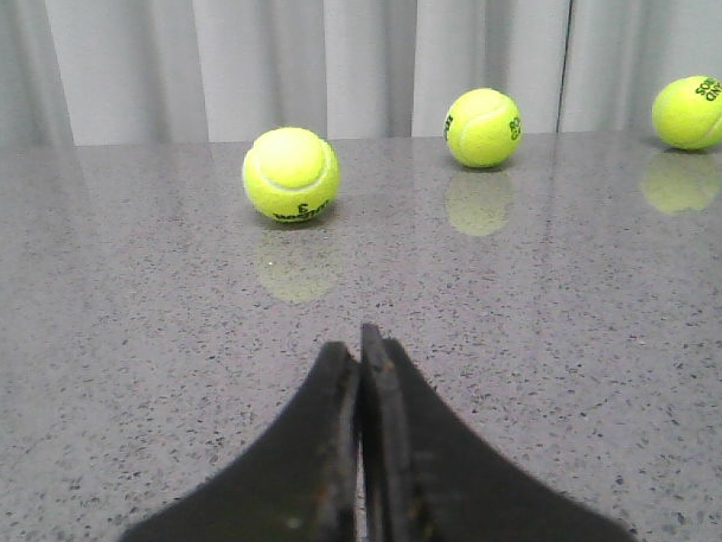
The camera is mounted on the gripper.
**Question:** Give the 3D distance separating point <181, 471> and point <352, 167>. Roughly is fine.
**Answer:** 39 centimetres

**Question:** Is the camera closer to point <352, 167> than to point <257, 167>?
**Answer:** No

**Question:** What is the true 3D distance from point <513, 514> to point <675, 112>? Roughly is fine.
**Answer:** 55 centimetres

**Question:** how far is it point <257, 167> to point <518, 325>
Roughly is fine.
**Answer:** 21 centimetres

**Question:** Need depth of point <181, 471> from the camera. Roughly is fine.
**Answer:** 21 centimetres

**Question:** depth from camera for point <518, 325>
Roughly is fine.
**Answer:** 29 centimetres

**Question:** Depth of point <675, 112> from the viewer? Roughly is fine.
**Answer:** 52 centimetres

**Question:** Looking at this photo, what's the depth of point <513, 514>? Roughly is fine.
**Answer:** 6 centimetres

